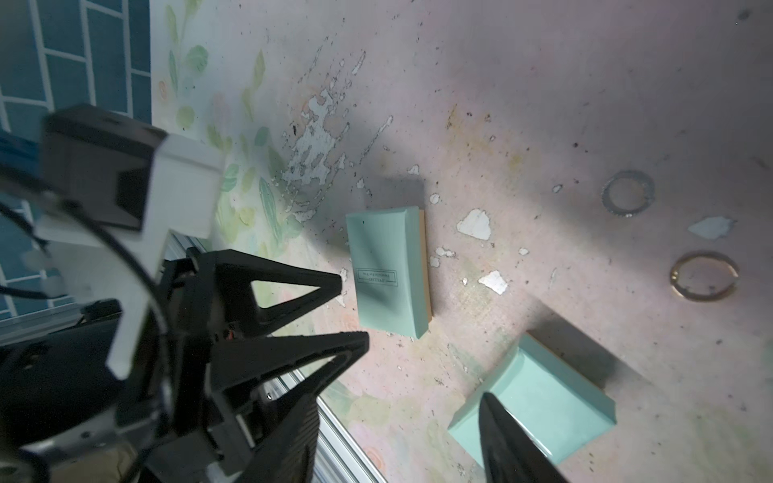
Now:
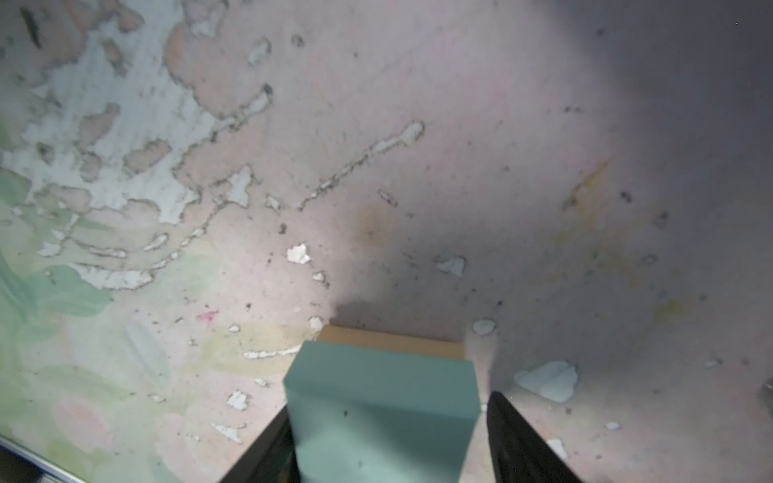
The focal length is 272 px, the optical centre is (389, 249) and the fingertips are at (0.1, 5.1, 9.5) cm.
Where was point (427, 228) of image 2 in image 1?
[401, 156]
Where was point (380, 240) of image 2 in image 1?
[386, 167]
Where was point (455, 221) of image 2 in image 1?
[410, 149]
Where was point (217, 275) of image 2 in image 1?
[335, 203]
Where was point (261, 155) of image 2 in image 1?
[347, 147]
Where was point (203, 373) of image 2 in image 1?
[330, 260]
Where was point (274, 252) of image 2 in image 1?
[353, 185]
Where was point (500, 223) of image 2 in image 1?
[426, 143]
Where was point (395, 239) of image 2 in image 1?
[391, 165]
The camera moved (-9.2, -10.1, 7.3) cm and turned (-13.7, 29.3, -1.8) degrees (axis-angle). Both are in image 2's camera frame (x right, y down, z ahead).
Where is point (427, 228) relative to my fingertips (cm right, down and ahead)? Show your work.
In image 1: (401, 156)
Lens distortion: small
Without the rotation = (401, 156) rotated by (13.7, -29.3, 1.8) degrees = (247, 54)
Shift in x = 247 - 427 = -180 px
Pixels from centre = 247 - 389 = -142 px
Depth = (focal length × move right - pixels from centre × move ahead) / shift = (272 × (-9.2) - (-142) × 7.3) / (-180) = (-2502.4 - (-1036.6)) / (-180) = -1465.8 / (-180) = 8.1 cm
Right of the camera = (x - centre x) × depth / focal length = (427 - 389) × 8.1 / 272 = 1.1 cm
Down from the camera = (y - centre y) × depth / focal length = (228 - 249) × 8.1 / 272 = -0.6 cm
Offset = (right, down, depth) - fingertips = (1.1, -0.6, 8.1) - (0.1, 5.1, 9.5) = (1.0, -5.7, -1.4) cm
Between the fingers? no
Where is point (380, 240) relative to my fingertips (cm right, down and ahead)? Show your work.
In image 1: (386, 167)
Lens distortion: small
Without the rotation = (386, 167) rotated by (13.7, -29.3, 1.8) degrees = (226, 64)
Shift in y = 64 - 240 = -176 px
Pixels from centre = 64 - 249 = -185 px
Depth = (focal length × move down - pixels from centre × move ahead) / shift = (272 × (-10.1) - (-185) × 7.3) / (-176) = (-2747.2 - (-1350.5)) / (-176) = -1396.7 / (-176) = 7.9 cm
Right of the camera = (x - centre x) × depth / focal length = (380 - 389) × 7.9 / 272 = -0.3 cm
Down from the camera = (y - centre y) × depth / focal length = (240 - 249) × 7.9 / 272 = -0.3 cm
Offset = (right, down, depth) - fingertips = (-0.3, -0.3, 7.9) - (0.1, 5.1, 9.5) = (-0.4, -5.4, -1.6) cm
Between the fingers? no
